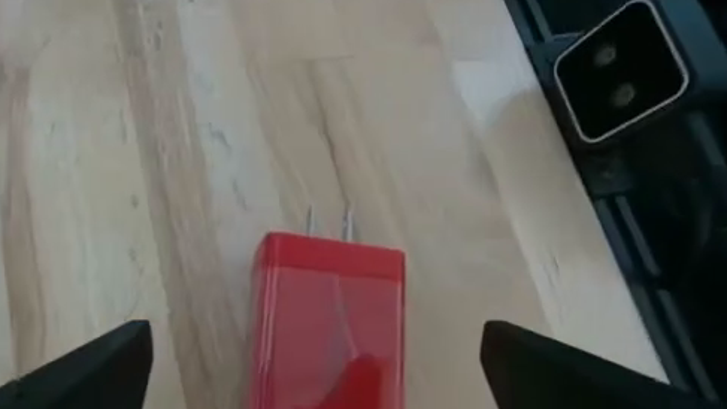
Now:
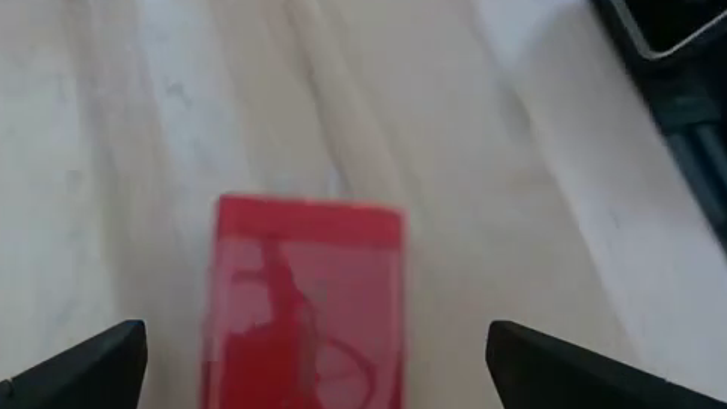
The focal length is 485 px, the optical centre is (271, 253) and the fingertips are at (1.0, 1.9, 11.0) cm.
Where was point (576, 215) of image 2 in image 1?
[527, 260]
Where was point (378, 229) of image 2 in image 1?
[388, 264]
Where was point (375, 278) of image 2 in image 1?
[385, 302]
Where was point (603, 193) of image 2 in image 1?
[547, 243]
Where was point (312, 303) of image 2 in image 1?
[340, 320]
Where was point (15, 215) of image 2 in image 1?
[84, 233]
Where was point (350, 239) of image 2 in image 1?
[368, 270]
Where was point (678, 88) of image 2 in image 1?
[605, 165]
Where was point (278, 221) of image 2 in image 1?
[313, 254]
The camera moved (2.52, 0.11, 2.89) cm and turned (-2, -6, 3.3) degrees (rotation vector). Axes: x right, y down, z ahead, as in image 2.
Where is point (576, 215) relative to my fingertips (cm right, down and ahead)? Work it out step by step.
Match in image 1: (527, 260)
Lens distortion: small
Corrected for the turn = (527, 260) rotated by (2, 6, -3.3) degrees = (596, 226)
Disparity in x = 596 - 576 = 20 px
Pixels from centre = 596 - 271 = 325 px
Depth = (focal length * move right - pixels from centre * move ahead) / disparity = (485 * 2.52 - 325 * 2.89) / 20 = (1222.2 - 939.25) / 20 = 282.95 / 20 = 14.1 cm
Right of the camera = (x - centre x) * depth / focal length = (576 - 271) * 14.1 / 485 = 8.9 cm
Down from the camera = (y - centre y) * depth / focal length = (215 - 253) * 14.1 / 485 = -1.1 cm
From the fingertips = (right, down, depth) - fingertips = (8.9, -1.1, 14.1) - (1.0, 1.9, 11.0) = (7.9, -3.0, 3.1) cm
Between the fingers? no
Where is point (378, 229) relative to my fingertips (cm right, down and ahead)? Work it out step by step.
Match in image 1: (388, 264)
Lens distortion: small
Corrected for the turn = (388, 264) rotated by (2, 6, -3.3) degrees = (443, 239)
Disparity in x = 443 - 378 = 65 px
Pixels from centre = 443 - 271 = 172 px
Depth = (focal length * move right - pixels from centre * move ahead) / disparity = (485 * 2.52 - 172 * 2.89) / 65 = (1222.2 - 497.08) / 65 = 725.12 / 65 = 11.2 cm
Right of the camera = (x - centre x) * depth / focal length = (378 - 271) * 11.2 / 485 = 2.5 cm
Down from the camera = (y - centre y) * depth / focal length = (229 - 253) * 11.2 / 485 = -0.6 cm
From the fingertips = (right, down, depth) - fingertips = (2.5, -0.6, 11.2) - (1.0, 1.9, 11.0) = (1.5, -2.5, 0.2) cm
Between the fingers? no
